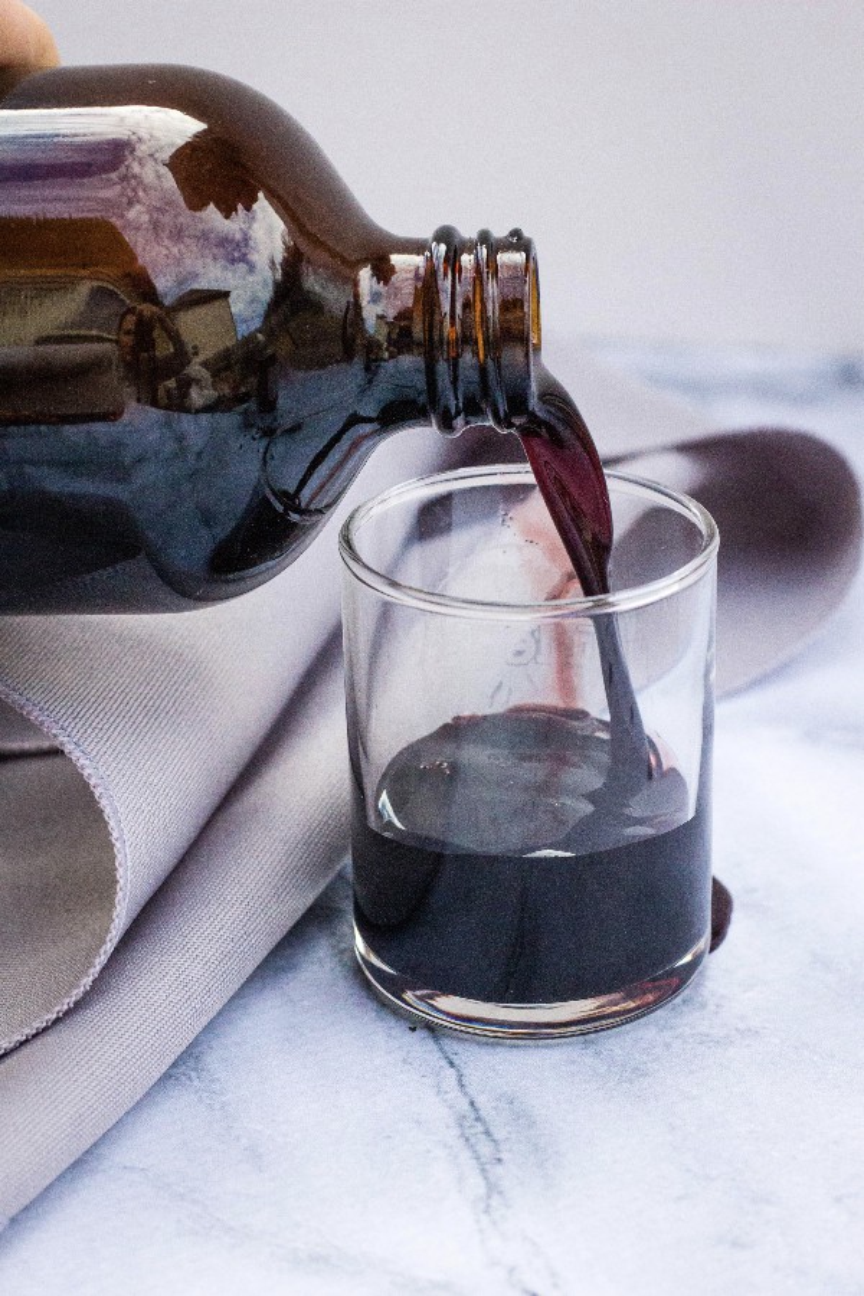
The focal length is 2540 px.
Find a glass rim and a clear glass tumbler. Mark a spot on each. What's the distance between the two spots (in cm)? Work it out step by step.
Glass rim: at (523, 608), depth ~ 34.5 cm
Clear glass tumbler: at (526, 755), depth ~ 37.3 cm
Gap across the image ~ 2.1 cm
Depth gap = 37.3 - 34.5 = 2.8 cm
Total distance = sqrt(gap across the image**2 + depth gap**2) = sqrt(2.1**2 + 2.8**2) = 3.5 cm
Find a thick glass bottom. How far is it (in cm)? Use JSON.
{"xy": [530, 1014], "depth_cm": 36.5}
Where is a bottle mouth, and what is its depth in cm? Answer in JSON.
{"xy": [480, 327], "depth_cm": 34.6}
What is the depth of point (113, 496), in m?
0.349
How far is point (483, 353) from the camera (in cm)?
34.6
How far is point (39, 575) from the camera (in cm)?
36.0
